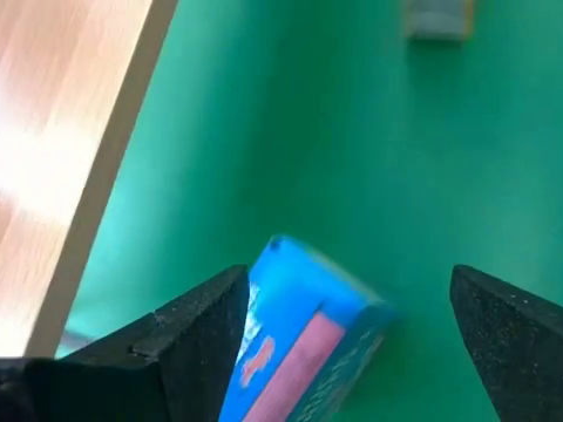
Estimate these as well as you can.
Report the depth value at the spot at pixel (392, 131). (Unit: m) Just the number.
0.255
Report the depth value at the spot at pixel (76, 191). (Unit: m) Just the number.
0.137
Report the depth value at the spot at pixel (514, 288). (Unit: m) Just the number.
0.083
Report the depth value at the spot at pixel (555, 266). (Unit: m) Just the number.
0.199
